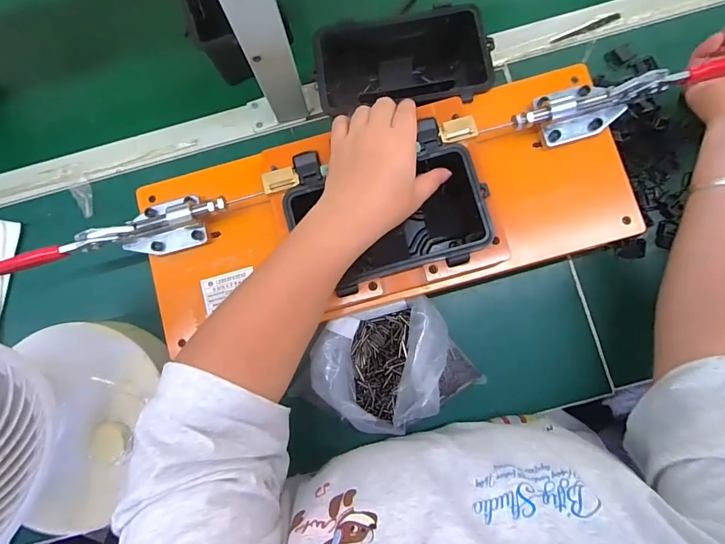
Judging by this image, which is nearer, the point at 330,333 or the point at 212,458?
the point at 212,458

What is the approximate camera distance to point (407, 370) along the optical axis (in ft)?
1.300

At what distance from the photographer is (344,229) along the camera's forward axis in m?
0.301

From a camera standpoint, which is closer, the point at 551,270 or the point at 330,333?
the point at 330,333

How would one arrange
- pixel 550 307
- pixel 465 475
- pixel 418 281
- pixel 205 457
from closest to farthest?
1. pixel 205 457
2. pixel 465 475
3. pixel 418 281
4. pixel 550 307

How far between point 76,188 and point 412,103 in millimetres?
413

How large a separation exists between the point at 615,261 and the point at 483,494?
0.310 m

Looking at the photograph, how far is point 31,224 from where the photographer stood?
0.478 meters

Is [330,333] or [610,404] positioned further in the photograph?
[610,404]

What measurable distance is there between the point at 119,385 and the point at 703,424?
0.507m

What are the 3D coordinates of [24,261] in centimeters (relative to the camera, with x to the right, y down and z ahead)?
(-31.2, -1.0, 36.2)

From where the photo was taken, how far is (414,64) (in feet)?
1.512

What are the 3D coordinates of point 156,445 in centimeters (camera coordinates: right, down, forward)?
(-14.1, 11.9, 26.9)

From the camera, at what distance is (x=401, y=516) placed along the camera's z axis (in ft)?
0.894

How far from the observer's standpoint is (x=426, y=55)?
45.1cm

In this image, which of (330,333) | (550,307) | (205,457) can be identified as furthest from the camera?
(550,307)

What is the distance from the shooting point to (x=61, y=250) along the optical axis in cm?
36.1

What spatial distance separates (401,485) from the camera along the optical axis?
0.972ft

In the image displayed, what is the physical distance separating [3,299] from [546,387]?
63.9cm

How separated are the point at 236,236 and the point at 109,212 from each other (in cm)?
21.0

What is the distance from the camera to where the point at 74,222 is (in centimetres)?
47.5

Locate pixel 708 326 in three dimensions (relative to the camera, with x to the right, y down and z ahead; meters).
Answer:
(0.302, 0.048, 0.343)

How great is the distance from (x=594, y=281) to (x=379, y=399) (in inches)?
10.85
